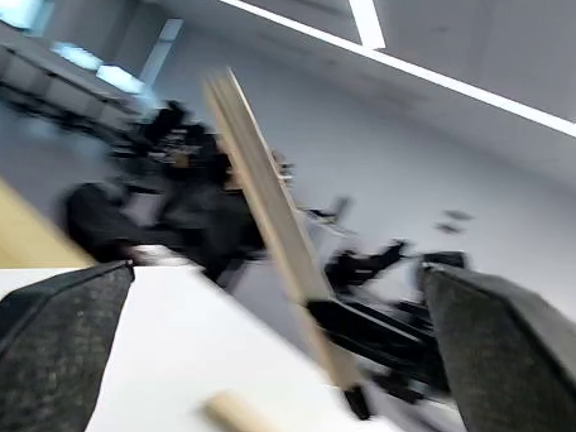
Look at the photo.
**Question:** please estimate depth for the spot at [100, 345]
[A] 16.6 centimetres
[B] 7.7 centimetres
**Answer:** B

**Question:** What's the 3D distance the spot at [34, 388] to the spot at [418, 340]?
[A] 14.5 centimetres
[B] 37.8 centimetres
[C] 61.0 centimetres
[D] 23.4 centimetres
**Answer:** D

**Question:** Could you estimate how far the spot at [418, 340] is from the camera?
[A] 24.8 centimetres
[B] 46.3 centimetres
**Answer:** A

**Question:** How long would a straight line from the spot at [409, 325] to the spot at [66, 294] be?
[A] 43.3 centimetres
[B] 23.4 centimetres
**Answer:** B

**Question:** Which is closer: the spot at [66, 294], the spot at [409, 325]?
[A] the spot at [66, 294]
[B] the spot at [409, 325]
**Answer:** A

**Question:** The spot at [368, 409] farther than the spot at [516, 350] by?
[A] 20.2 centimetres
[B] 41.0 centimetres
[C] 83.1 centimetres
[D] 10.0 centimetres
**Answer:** A

